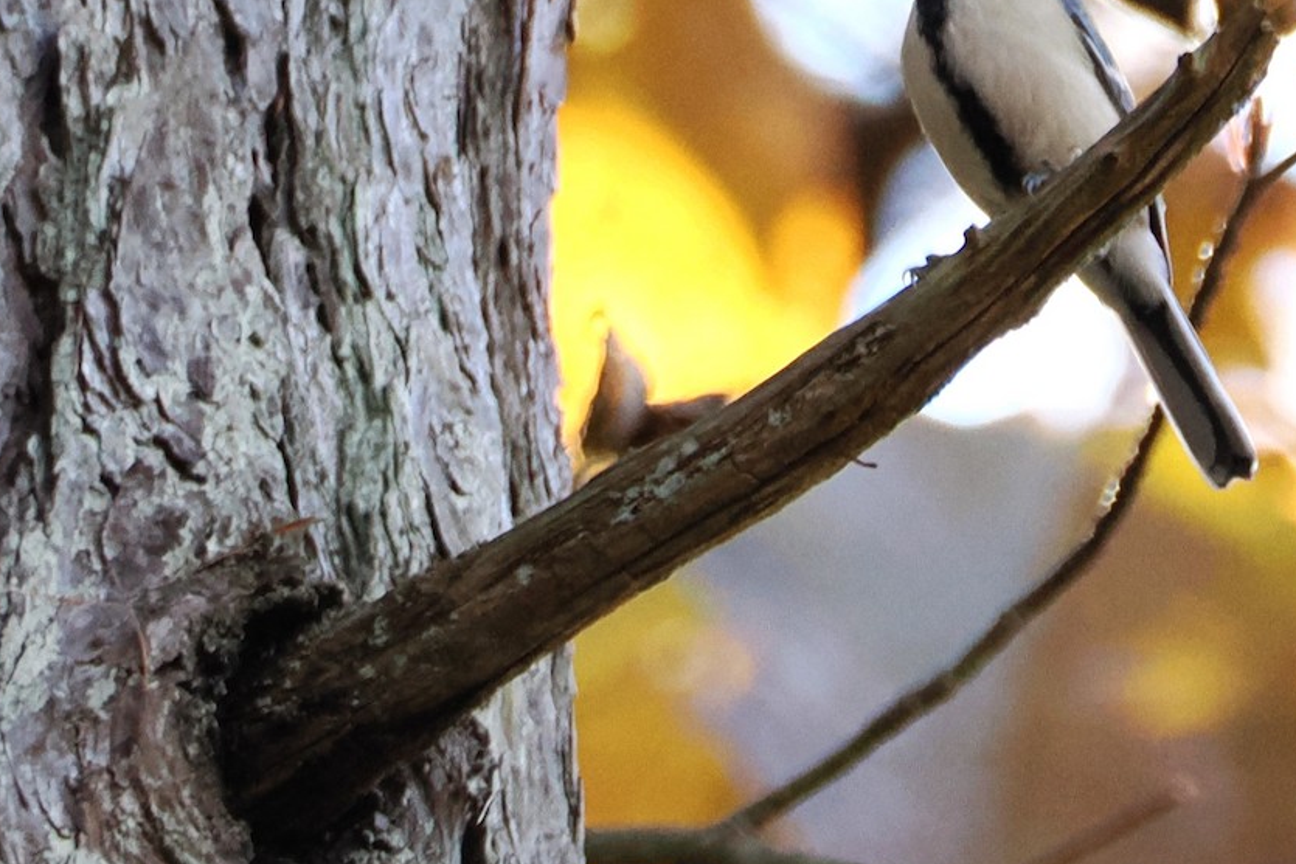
<question>Give your best guess for how wide the bare branch at (694, 483) is.</question>
<answer>0.022 metres</answer>
<question>depth from camera for the bare branch at (694, 483)</question>
<answer>0.605 metres</answer>
